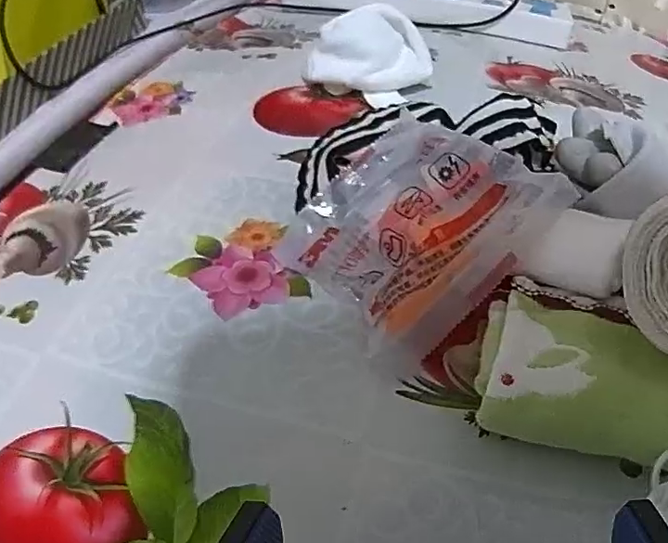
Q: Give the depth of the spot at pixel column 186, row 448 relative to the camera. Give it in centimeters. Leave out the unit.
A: 16.2
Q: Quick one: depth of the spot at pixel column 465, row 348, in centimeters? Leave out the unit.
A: 19.0
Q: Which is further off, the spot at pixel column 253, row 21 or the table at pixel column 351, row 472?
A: spot at pixel column 253, row 21
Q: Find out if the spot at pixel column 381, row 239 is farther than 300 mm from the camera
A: No
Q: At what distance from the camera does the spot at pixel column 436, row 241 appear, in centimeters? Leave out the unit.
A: 17.7
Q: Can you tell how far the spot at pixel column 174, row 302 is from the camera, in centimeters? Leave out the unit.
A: 20.7
